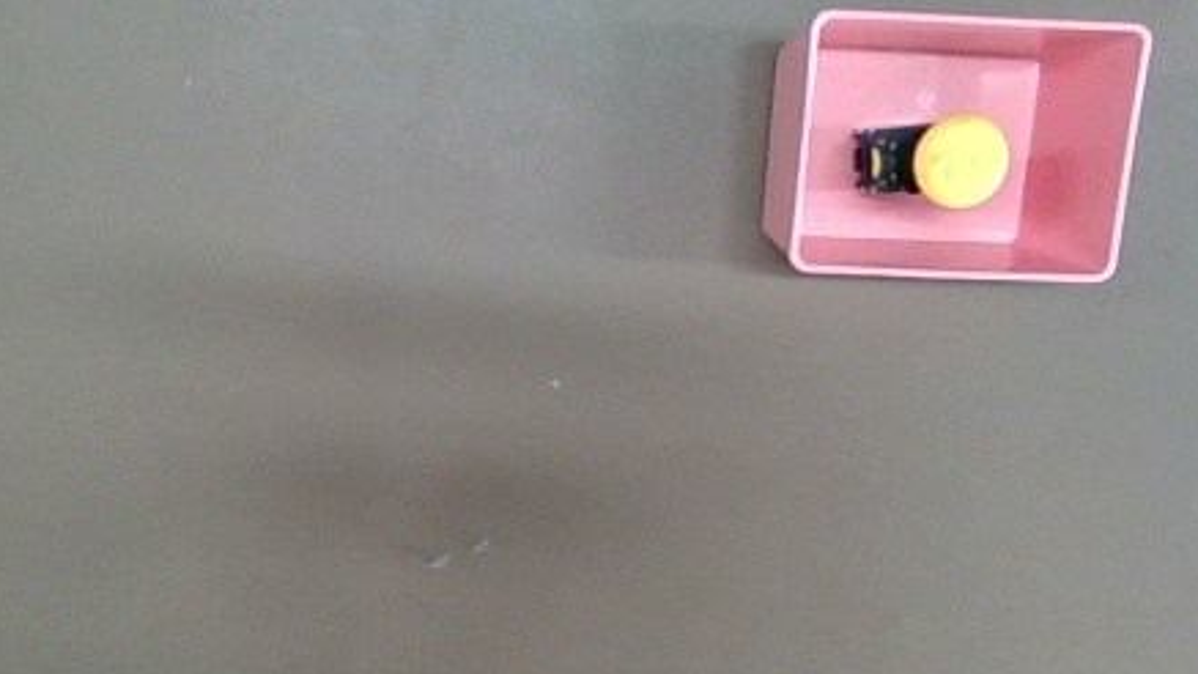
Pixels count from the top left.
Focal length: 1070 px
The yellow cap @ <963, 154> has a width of 4 cm.
